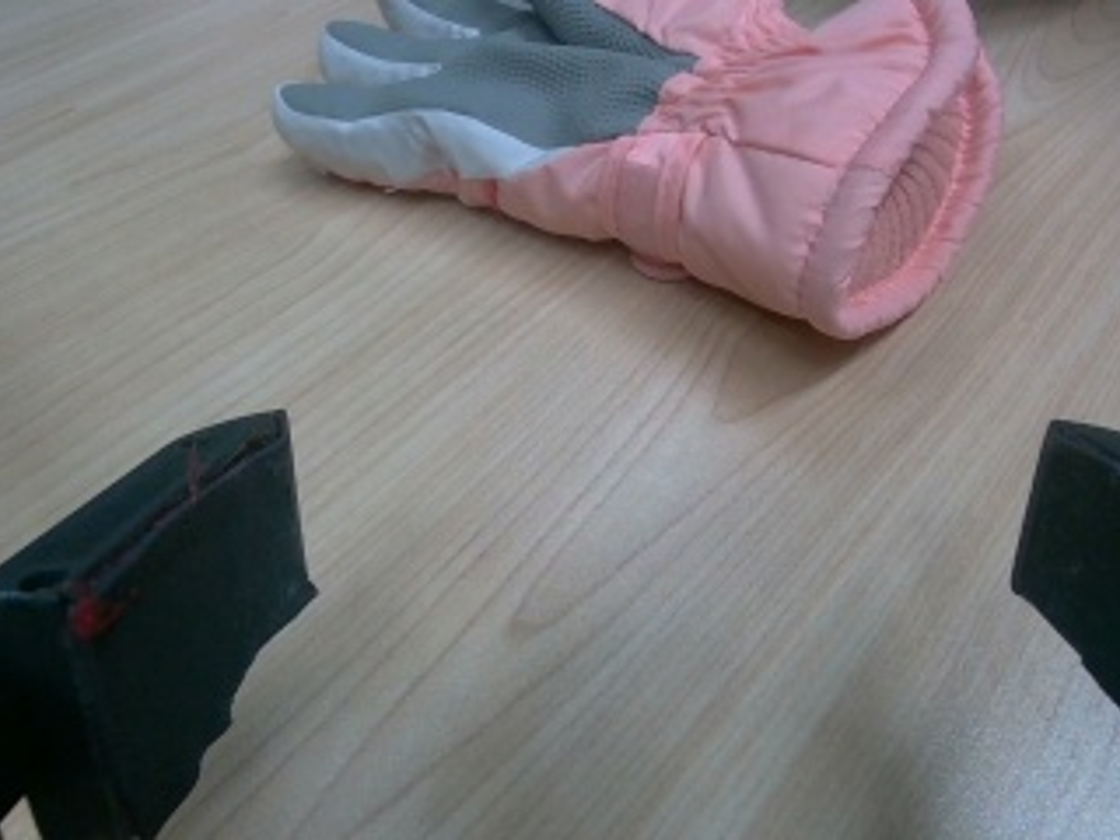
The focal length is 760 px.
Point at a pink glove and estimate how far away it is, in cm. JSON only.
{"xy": [715, 134], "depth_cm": 16.4}
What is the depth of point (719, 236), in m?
0.159
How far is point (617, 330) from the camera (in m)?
0.177
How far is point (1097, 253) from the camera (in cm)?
17.9
